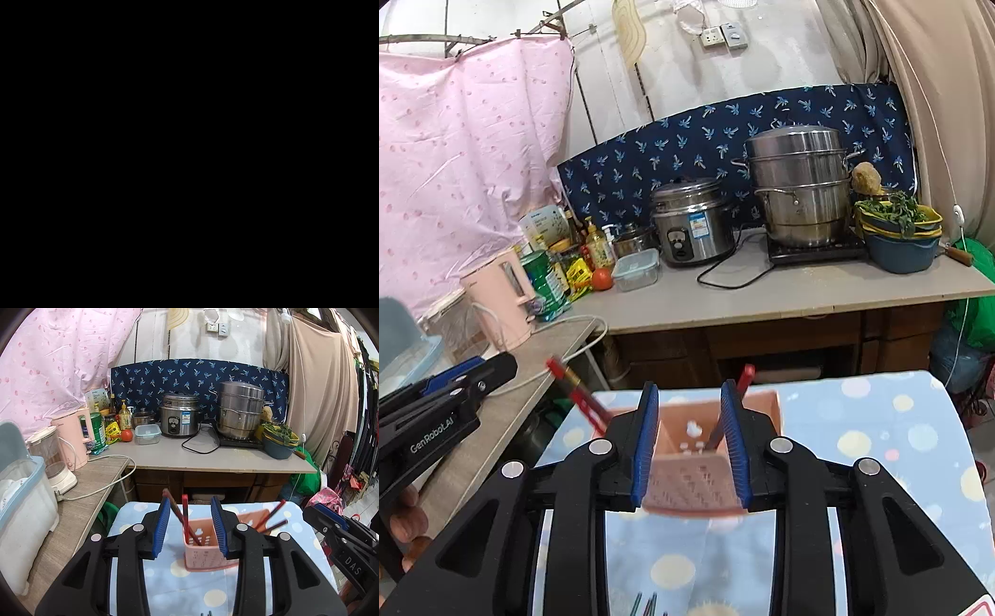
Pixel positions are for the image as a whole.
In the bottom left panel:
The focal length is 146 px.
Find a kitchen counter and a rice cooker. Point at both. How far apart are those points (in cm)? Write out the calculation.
Kitchen counter: at (213, 459), depth ~ 68.4 cm
Rice cooker: at (180, 417), depth ~ 80.8 cm
Difference across the image ~ 29.7 cm
Depth difference = 80.8 - 68.4 = 12.4 cm
Straight-line distance = sqrt(difference across the image**2 + depth difference**2) = sqrt(29.7**2 + 12.4**2) = 32.2 cm
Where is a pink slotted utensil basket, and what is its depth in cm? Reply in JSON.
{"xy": [206, 547], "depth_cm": 21.0}
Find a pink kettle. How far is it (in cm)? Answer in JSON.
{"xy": [73, 441], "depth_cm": 45.8}
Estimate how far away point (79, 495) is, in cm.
37.9
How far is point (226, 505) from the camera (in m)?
0.478
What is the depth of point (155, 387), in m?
0.985
